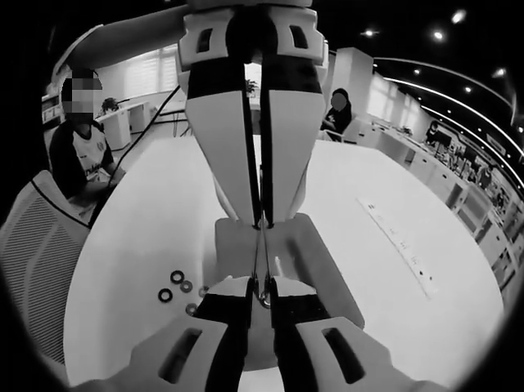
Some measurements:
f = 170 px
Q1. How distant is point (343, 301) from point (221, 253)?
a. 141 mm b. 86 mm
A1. a

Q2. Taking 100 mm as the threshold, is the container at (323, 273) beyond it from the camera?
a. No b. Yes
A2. b

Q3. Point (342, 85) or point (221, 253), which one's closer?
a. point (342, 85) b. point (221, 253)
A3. b

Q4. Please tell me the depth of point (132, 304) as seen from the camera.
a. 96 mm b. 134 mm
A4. b

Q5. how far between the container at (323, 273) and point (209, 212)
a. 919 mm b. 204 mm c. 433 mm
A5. b

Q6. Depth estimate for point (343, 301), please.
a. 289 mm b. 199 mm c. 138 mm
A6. c

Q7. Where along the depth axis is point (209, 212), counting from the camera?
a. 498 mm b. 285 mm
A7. b

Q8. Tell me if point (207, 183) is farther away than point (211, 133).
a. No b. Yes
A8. b

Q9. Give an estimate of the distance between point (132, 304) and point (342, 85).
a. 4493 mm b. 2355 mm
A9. a

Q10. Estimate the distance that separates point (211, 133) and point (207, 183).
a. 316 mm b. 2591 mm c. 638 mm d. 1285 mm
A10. a

